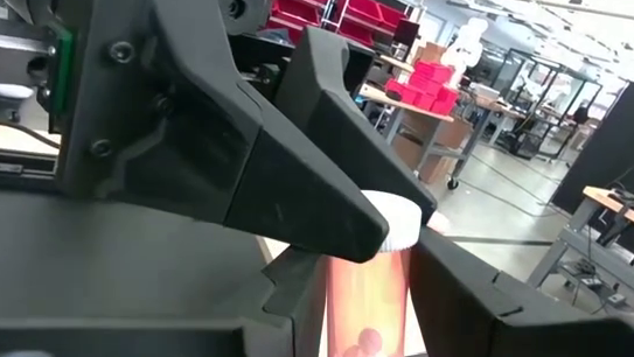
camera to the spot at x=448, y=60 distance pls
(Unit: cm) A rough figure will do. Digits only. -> 331
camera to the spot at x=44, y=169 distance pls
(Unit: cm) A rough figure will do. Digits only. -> 55
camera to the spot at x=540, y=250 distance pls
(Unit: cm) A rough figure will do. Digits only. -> 331
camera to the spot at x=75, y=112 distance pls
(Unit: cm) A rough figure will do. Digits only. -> 9
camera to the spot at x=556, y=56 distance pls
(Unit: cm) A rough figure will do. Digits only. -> 523
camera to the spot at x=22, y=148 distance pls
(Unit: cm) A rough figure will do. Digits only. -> 57
